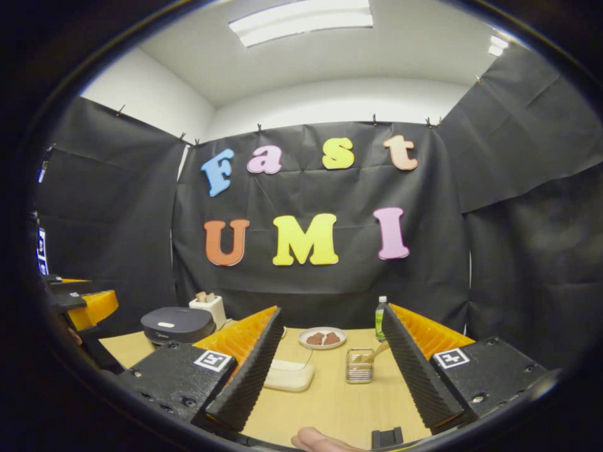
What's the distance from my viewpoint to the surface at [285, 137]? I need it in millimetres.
1240 mm
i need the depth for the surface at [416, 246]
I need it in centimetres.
92.7 cm
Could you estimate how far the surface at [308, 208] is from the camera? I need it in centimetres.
111.5 cm
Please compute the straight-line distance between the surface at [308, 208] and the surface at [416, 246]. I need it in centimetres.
63.1 cm
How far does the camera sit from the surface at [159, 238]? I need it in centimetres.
107.3 cm
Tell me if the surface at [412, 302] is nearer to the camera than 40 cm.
no
